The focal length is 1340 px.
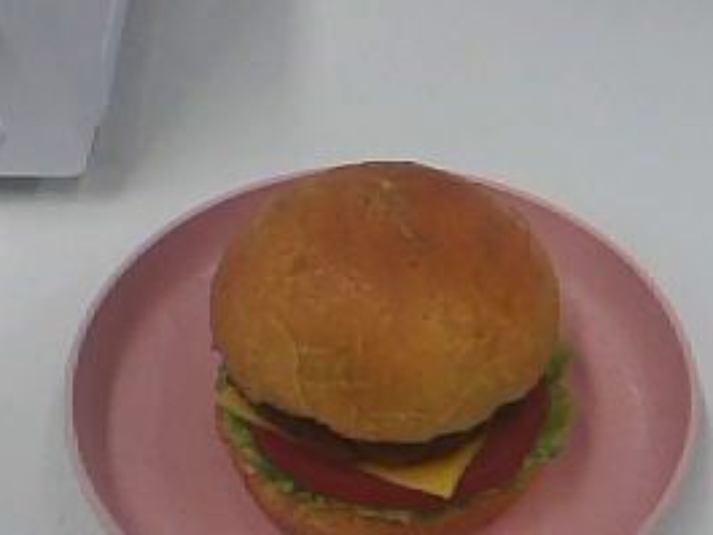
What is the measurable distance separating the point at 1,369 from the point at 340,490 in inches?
5.96

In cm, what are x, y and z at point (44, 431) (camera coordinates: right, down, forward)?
(-10.6, 5.6, 46.2)

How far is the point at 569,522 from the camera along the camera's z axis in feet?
1.385

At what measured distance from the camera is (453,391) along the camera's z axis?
377mm

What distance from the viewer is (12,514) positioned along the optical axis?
0.437 metres

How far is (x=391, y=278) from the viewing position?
375 mm

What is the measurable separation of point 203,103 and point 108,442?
0.663 ft

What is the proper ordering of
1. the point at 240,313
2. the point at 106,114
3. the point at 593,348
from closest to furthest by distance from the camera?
the point at 240,313, the point at 593,348, the point at 106,114

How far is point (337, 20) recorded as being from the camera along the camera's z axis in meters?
0.647

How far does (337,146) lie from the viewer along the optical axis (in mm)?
577

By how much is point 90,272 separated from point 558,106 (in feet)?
0.722

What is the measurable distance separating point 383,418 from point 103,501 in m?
0.094

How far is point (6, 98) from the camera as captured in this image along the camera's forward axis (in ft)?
1.653

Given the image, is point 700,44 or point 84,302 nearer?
point 84,302

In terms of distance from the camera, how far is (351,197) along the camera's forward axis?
0.395m

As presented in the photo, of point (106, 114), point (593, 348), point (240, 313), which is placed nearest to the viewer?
point (240, 313)

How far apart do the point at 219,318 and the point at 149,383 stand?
2.95 inches

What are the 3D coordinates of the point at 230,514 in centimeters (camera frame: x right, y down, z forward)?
(-4.0, 7.9, 42.7)

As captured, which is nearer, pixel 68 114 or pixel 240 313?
pixel 240 313

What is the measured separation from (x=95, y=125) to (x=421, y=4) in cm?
18.9

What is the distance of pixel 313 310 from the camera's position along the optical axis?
375 millimetres

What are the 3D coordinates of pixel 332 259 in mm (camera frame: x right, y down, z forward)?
(-7, -2, 379)
